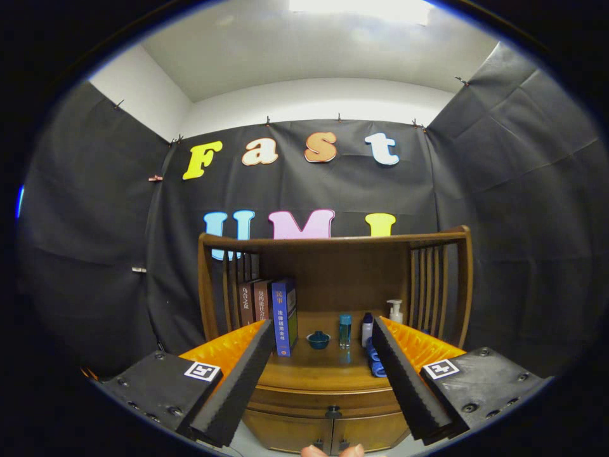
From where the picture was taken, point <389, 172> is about 118.0 centimetres away.
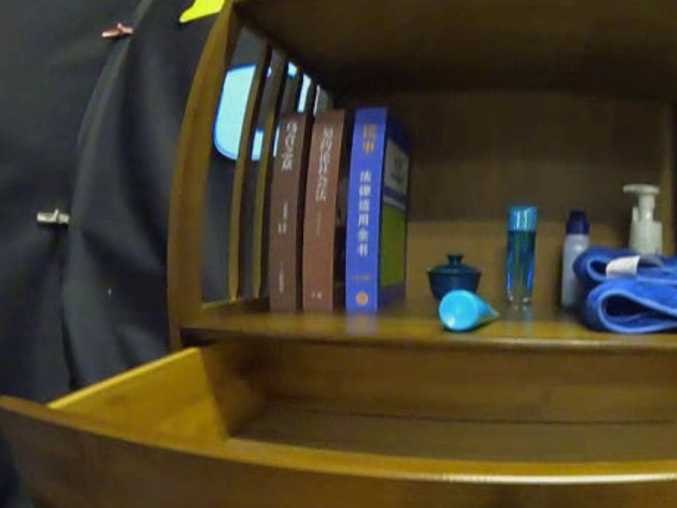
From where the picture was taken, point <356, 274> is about 58.6 centimetres away.
